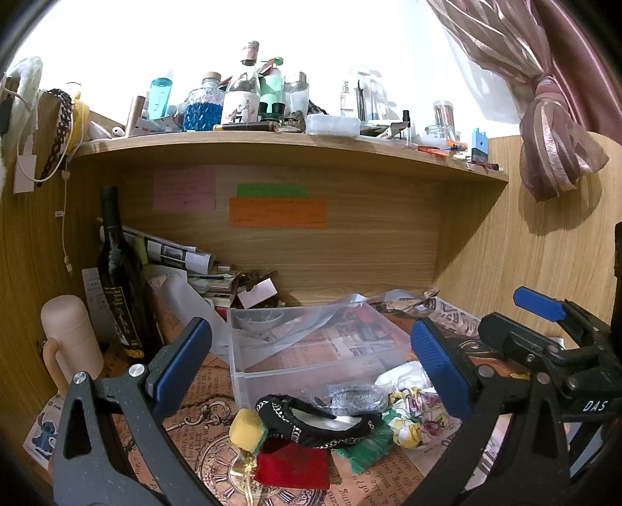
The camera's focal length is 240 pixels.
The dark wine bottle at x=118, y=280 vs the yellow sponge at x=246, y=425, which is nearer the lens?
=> Out of the dark wine bottle at x=118, y=280 and the yellow sponge at x=246, y=425, closest to the camera is the yellow sponge.
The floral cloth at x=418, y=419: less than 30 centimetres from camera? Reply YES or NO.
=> YES
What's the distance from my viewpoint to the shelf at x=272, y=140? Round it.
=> The depth of the shelf at x=272, y=140 is 25 centimetres.
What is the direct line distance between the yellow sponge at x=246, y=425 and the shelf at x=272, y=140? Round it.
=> The distance from the yellow sponge at x=246, y=425 to the shelf at x=272, y=140 is 30 centimetres.
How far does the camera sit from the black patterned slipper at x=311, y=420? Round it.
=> Seen from the camera, the black patterned slipper at x=311, y=420 lies at a depth of 20 centimetres.
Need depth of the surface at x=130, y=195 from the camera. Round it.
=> The distance between the lens and the surface at x=130, y=195 is 41 centimetres.
